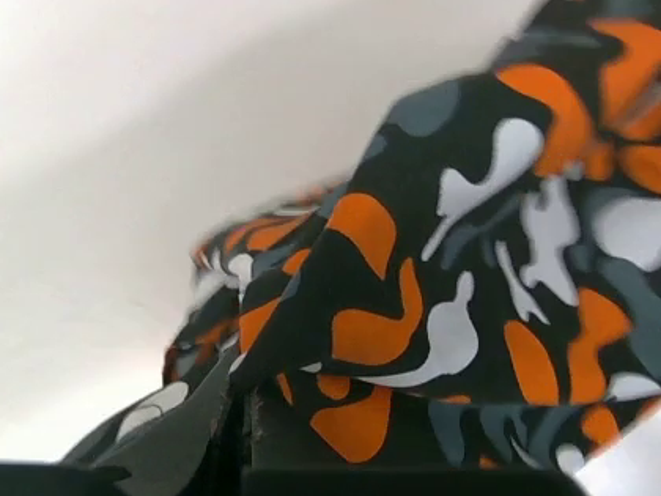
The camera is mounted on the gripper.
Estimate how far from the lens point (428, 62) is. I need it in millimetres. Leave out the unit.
464

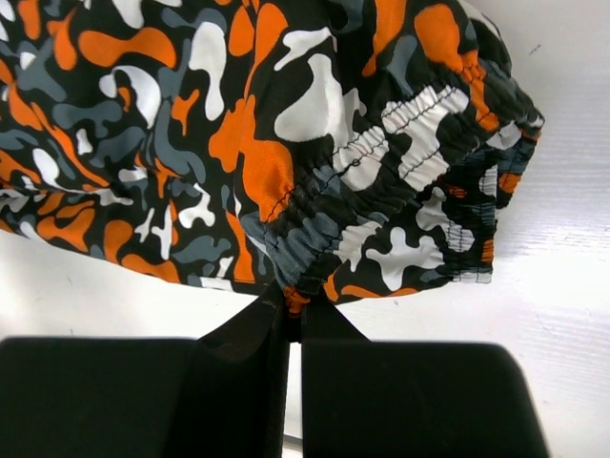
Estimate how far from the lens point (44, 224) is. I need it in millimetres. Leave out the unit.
332

